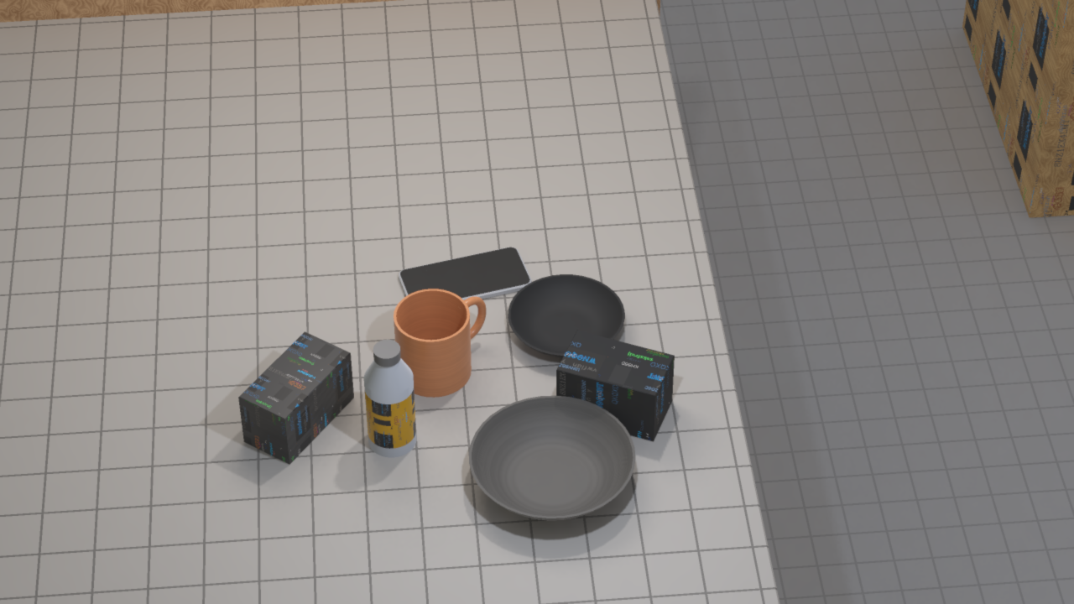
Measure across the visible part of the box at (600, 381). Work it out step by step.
Actual span ≈ 13.9 cm
Endpoints: (556, 369), (671, 400)
Apparent span = √((671 − 556)² + (400 − 369)²) = 119 px
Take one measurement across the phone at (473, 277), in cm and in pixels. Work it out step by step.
Actual span ≈ 15.2 cm
Endpoints: (404, 292), (525, 266)
Apparent span = √((525 − 404)² + (292 − 266)²) = 124 px
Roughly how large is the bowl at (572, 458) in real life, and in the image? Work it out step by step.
Actual span ≈ 18.5 cm
Endpoints: (469, 458), (635, 458)
Apparent span = 635 − 469 = 166 px
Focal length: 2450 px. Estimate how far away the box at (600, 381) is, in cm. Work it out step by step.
Depth = focal length × actual span ÷ apparent span = 2450 × 13.9 ÷ 119 = 286.2 cm
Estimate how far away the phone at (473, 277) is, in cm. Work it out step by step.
Depth = focal length × actual span ÷ apparent span = 2450 × 15.2 ÷ 124 = 300.3 cm
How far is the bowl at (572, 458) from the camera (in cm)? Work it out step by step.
Depth = focal length × actual span ÷ apparent span = 2450 × 18.5 ÷ 166 = 273.0 cm
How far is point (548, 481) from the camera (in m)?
2.740
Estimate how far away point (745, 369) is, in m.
3.975
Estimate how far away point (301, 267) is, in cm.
300.2
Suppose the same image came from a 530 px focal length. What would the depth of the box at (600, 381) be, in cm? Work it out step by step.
Depth = focal length × actual span ÷ apparent span = 530 × 13.9 ÷ 119 = 61.9 cm
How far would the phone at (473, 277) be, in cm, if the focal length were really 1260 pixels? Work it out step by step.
Depth = focal length × actual span ÷ apparent span = 1260 × 15.2 ÷ 124 = 154.5 cm
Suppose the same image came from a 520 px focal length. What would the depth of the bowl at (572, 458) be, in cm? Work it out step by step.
Depth = focal length × actual span ÷ apparent span = 520 × 18.5 ÷ 166 = 58.0 cm
